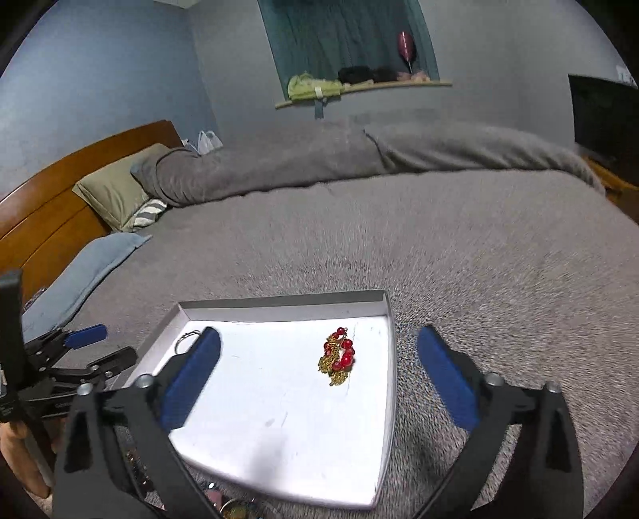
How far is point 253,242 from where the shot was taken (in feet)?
1.570

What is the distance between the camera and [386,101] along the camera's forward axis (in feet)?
5.683

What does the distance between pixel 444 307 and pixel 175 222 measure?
876mm

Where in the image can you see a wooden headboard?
(52, 199)

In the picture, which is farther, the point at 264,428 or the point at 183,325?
the point at 183,325

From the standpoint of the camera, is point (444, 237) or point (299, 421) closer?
point (299, 421)

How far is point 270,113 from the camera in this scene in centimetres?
195.3

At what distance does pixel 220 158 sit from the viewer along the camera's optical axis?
1034mm

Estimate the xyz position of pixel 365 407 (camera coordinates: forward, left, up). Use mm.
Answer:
(167, -39, -114)

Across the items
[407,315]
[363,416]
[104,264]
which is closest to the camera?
[363,416]

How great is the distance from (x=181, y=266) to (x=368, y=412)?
474mm

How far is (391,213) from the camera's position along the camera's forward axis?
438 millimetres

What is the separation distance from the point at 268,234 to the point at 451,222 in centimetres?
34.7

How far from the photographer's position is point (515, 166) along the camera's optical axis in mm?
478

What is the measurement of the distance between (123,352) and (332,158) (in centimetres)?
67.4

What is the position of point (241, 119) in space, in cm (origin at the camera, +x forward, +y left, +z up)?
(200.3, 72.1, 137.0)

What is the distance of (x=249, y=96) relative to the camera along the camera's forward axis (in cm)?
185.9

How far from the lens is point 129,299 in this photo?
426 mm
